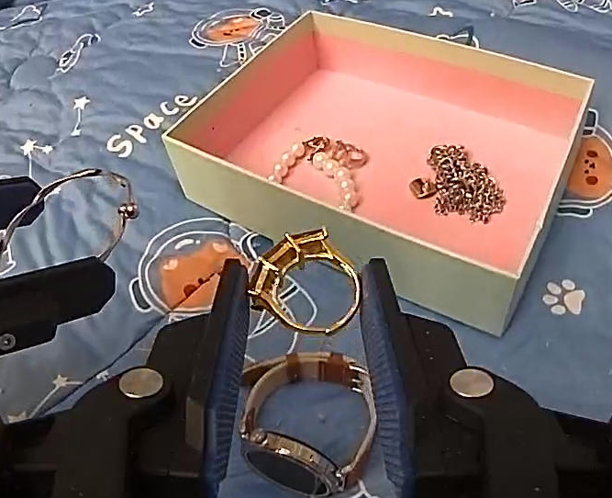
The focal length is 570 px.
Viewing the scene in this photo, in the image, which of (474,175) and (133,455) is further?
(474,175)

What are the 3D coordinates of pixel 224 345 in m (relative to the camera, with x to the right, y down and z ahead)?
(-0.014, 0.017, 0.096)

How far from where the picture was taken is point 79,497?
59 millimetres

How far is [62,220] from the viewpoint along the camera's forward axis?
12.72 inches

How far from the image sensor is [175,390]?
0.085 metres

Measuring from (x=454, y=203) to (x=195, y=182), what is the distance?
14.5 centimetres

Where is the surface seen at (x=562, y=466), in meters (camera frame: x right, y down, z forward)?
(0.034, 0.031, 0.068)

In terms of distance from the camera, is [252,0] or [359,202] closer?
[359,202]

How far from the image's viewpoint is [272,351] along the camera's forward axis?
0.863 feet

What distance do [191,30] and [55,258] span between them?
24.8cm

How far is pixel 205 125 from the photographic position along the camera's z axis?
0.325m

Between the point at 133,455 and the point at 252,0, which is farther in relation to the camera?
the point at 252,0

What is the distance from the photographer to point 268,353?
263 mm

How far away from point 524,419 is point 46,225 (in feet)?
1.031

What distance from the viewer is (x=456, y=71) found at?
1.097 ft

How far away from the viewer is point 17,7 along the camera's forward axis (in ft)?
1.749

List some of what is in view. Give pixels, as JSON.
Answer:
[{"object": "gold ring", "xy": [306, 281]}, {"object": "bunched chain necklace", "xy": [464, 185]}, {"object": "pearl bracelet", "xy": [322, 158]}, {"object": "tan strap", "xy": [304, 433]}]

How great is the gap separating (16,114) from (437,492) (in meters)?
0.436
